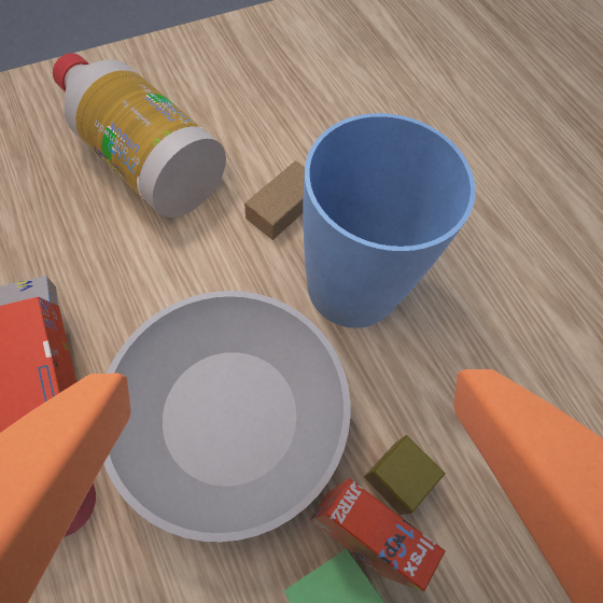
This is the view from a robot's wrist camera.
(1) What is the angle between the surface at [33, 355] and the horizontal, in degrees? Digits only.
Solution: 17
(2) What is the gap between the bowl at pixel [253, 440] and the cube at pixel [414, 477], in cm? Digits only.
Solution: 2.4
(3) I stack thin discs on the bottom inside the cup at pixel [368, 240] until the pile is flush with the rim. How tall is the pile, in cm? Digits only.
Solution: 12.2
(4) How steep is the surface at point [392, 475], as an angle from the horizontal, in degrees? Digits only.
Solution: 0
